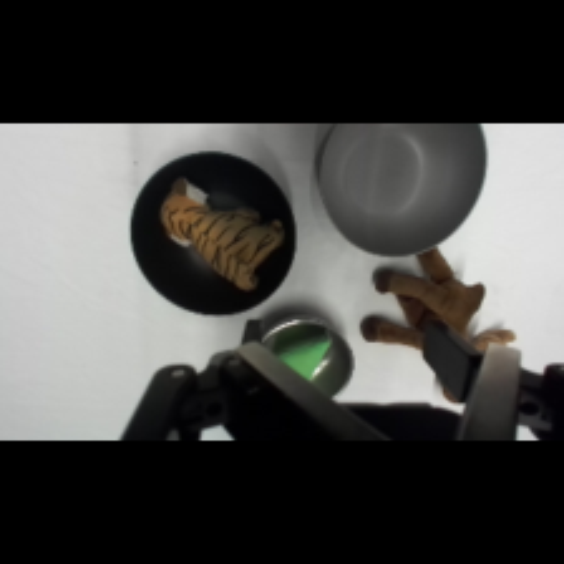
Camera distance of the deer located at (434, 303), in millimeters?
Roughly 367 mm.
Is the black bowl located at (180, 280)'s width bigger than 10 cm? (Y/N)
Y
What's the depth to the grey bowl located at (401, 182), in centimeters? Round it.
37 cm from the camera.
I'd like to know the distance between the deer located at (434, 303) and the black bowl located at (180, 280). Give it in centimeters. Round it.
Close to 31 cm.
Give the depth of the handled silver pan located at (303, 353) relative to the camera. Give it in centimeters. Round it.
36 cm.
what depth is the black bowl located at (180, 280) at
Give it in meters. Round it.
It's roughly 0.37 m from the lens.
